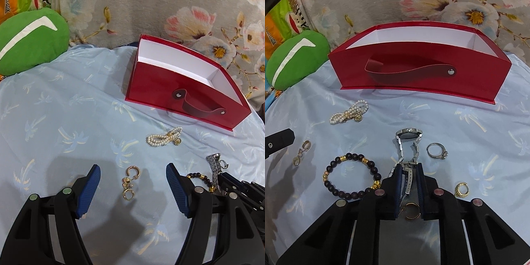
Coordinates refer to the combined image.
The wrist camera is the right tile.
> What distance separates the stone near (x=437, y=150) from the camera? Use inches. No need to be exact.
It's 5 inches away.
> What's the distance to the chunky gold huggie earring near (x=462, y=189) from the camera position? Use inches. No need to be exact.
Close to 4 inches.
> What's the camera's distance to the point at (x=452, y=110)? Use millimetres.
Its depth is about 175 millimetres.
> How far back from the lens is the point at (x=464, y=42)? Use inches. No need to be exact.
Depth: 11 inches.
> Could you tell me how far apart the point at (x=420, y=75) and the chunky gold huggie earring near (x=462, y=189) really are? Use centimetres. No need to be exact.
I get 16 centimetres.
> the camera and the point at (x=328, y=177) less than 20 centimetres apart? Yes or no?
Yes.
